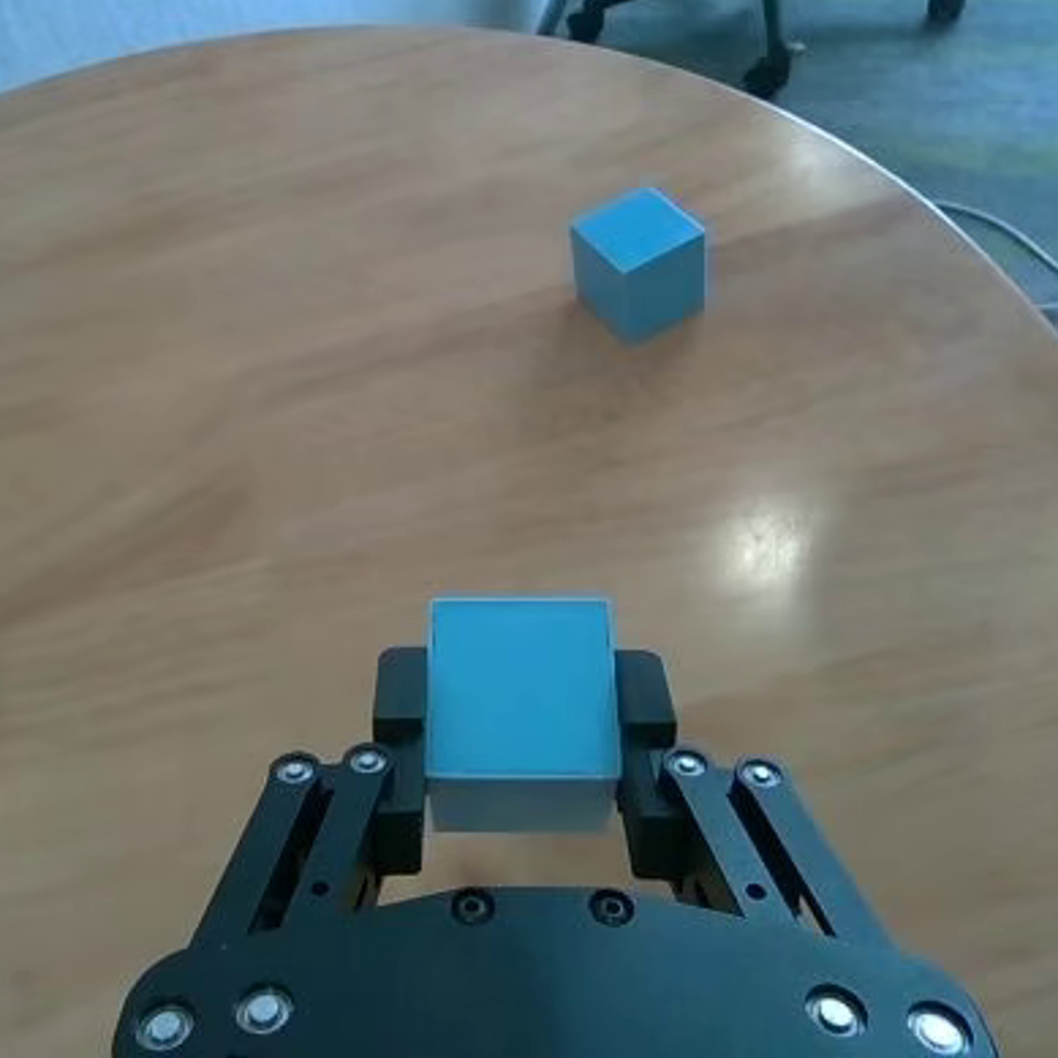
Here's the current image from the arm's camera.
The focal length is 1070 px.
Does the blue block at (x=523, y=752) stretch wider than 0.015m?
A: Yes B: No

A

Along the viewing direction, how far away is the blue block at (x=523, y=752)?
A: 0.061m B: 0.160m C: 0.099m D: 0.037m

B

